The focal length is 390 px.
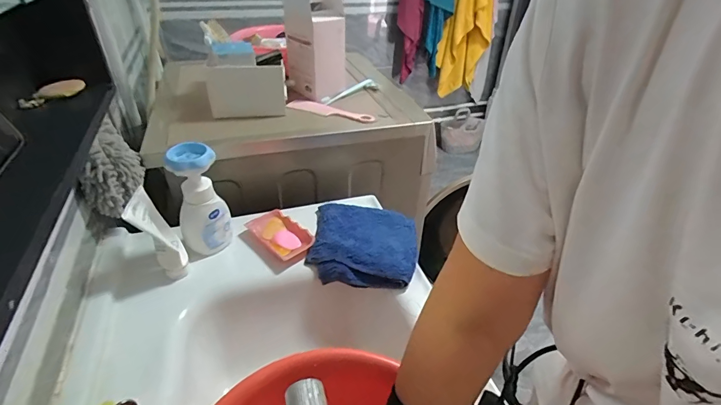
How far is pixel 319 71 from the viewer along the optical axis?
0.919 m

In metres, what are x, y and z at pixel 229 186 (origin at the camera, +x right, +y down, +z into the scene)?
(-0.281, -0.035, 0.837)

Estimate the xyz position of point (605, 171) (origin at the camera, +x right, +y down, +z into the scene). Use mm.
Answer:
(140, -18, 223)

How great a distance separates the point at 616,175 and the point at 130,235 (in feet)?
2.411

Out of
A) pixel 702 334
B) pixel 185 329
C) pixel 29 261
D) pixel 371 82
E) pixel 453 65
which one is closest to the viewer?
pixel 702 334

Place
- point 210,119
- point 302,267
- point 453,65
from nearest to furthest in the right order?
point 302,267 → point 210,119 → point 453,65

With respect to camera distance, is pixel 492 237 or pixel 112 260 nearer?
pixel 492 237

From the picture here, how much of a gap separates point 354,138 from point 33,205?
0.558 metres

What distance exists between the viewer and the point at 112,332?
0.552 meters

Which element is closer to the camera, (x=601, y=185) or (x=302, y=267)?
(x=601, y=185)

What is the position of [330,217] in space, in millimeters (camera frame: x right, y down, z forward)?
(-57, 29, 748)

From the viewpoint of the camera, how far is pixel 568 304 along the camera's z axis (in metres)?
0.279

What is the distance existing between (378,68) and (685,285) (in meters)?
2.336

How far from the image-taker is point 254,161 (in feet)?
2.711

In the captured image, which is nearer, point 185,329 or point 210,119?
point 185,329

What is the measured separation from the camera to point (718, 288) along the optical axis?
0.177 m

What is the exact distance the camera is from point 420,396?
1.130ft

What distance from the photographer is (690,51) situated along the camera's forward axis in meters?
0.176

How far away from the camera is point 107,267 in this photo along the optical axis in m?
0.624

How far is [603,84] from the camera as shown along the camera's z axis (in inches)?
8.29

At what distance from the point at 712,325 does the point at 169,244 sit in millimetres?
629

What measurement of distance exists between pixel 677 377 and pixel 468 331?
0.472 ft

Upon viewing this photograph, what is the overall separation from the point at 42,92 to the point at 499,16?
7.918ft
